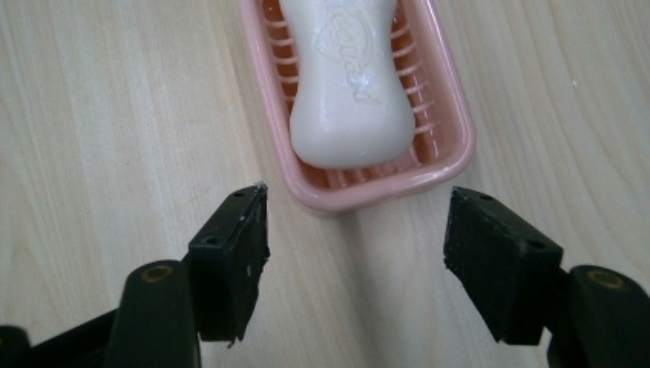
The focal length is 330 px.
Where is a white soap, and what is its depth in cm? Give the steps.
Location: (350, 92)
Opposite edges: (297, 86), (398, 77)
Size in pixels = √((398 − 297)² + (86 − 77)²) = 101 px
Actual size ≈ 4.0 cm
Depth = focal length × actual size ÷ size in pixels = 330 × 4.0 ÷ 101 = 13.1 cm
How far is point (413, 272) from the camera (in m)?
0.166
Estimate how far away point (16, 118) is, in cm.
17.2
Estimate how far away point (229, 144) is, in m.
0.171
